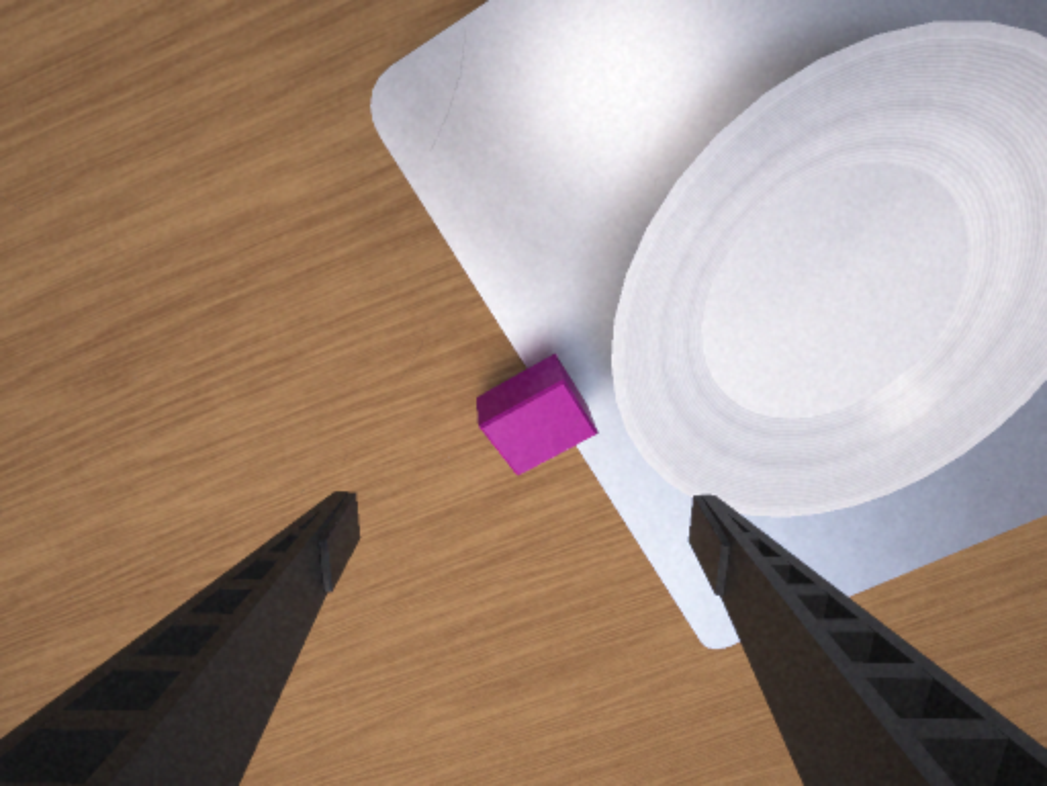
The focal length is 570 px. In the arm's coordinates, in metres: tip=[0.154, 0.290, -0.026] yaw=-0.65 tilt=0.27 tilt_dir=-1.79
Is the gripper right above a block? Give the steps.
Block: at (534, 416)
Spot straight below the gripper: (508, 416)
Offset right in the image ≈ 0.009 m
Offset up in the image ≈ -0.001 m
Image right, in the arm's axes = (cos(yaw), sin(yaw)) = (cos(-0.65), sin(-0.65)) = (0.796, -0.605)
Image up, in the arm's axes = (-sin(yaw), cos(yaw)) = (0.605, 0.796)
Move = offset right × image right + offset up × image up = 0.009 × (0.796, -0.605) + (-0.001) × (0.605, 0.796) = (0.007, -0.006) m
Goal = tip + move = (0.154, 0.290) + (0.007, -0.006) = (0.161, 0.284) m
Distance to move = √(0.007² + (-0.006)²) = 0.009 m
Lined up (within 0.02 m)? 0.009 < 0.02, so yes
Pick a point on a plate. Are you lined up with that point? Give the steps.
Plate: at (847, 277)
Spot straight below the gripper: (508, 416)
Offset right in the image ≈ 0.128 m
Offset up in the image ≈ 0.041 m
Image right, in the arm's axes = (cos(yaw), sin(yaw)) = (cos(-0.65), sin(-0.65)) = (0.796, -0.605)
Image up, in the arm's axes = (-sin(yaw), cos(yaw)) = (0.605, 0.796)
Move = offset right × image right + offset up × image up = 0.128 × (0.796, -0.605) + 0.041 × (0.605, 0.796) = (0.127, -0.045) m
Goal = tip + move = (0.154, 0.290) + (0.127, -0.045) = (0.281, 0.245) m
Distance to move = √(0.127² + (-0.045)²) = 0.135 m
Lined up (within 0.02 m)? 0.135 ≥ 0.02, so no
